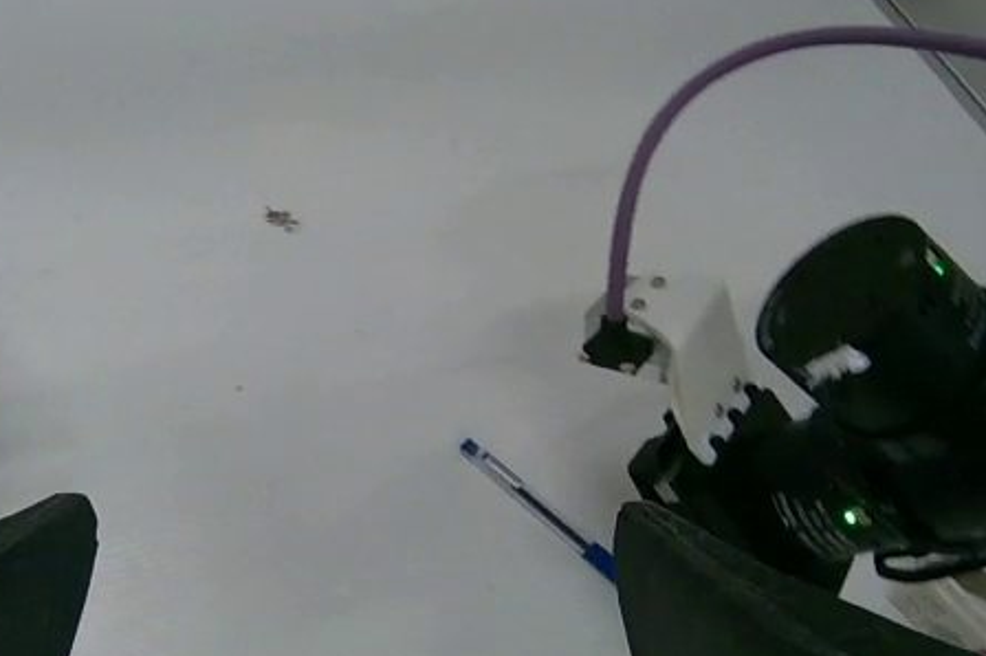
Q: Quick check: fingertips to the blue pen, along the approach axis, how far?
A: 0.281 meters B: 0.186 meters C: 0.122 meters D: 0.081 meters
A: B: 0.186 meters
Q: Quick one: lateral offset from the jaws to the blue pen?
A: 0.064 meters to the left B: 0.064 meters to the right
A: B: 0.064 meters to the right
